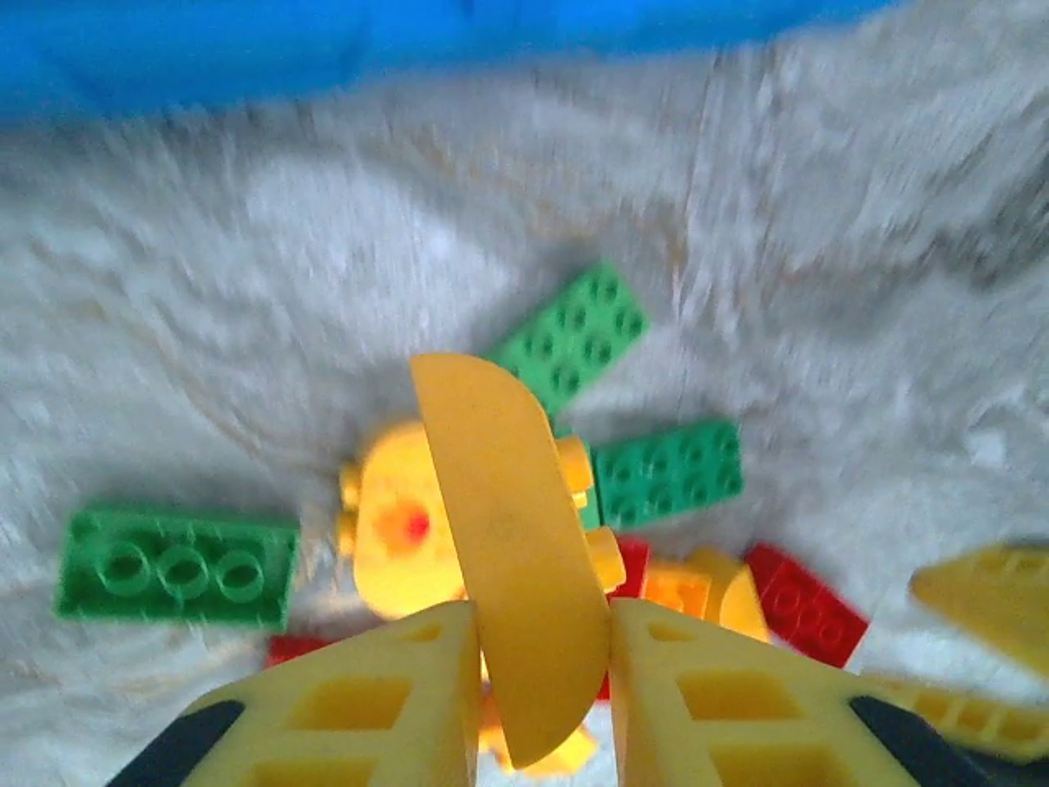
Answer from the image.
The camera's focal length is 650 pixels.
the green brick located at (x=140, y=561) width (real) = 0.033 m
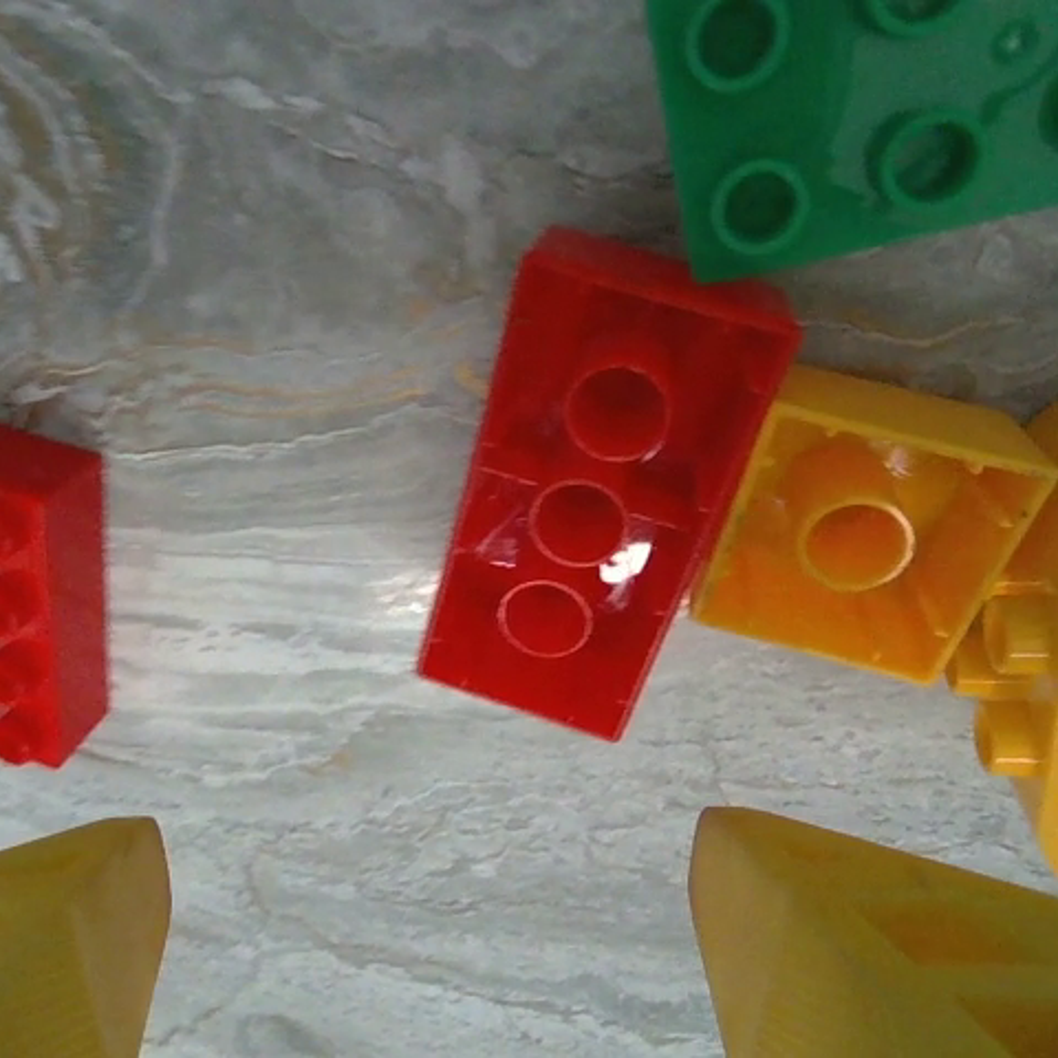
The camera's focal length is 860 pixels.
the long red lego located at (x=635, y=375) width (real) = 0.031 m
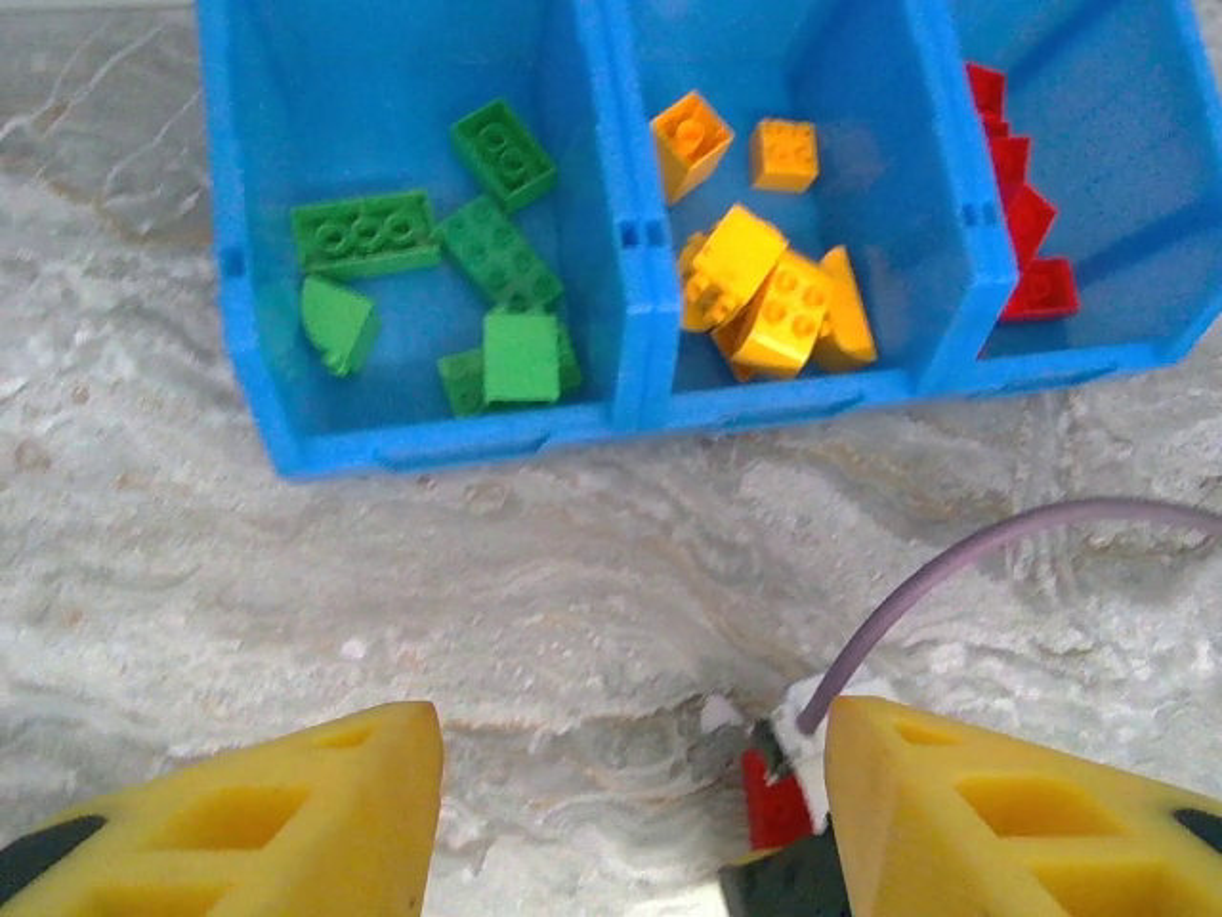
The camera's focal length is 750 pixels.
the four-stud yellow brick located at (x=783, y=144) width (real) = 0.037 m
